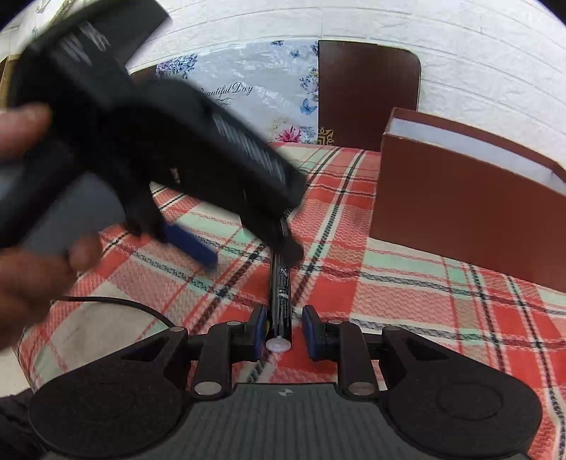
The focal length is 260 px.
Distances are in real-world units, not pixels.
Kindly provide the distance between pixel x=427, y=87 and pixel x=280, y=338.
Approx. 21.8 inches
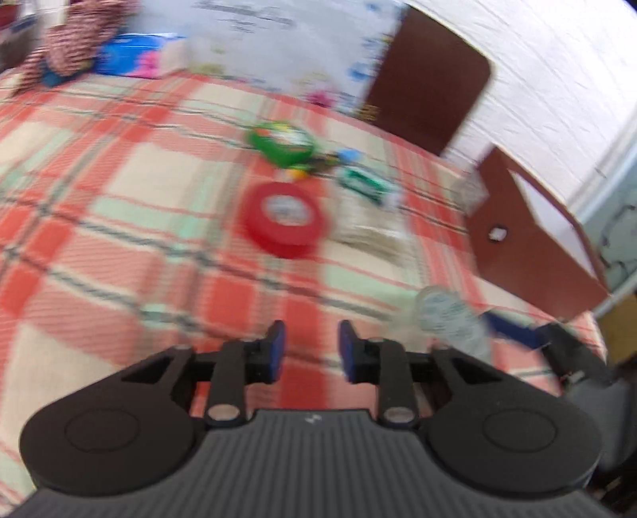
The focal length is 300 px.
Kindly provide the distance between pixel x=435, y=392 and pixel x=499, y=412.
Approx. 1.0 inches
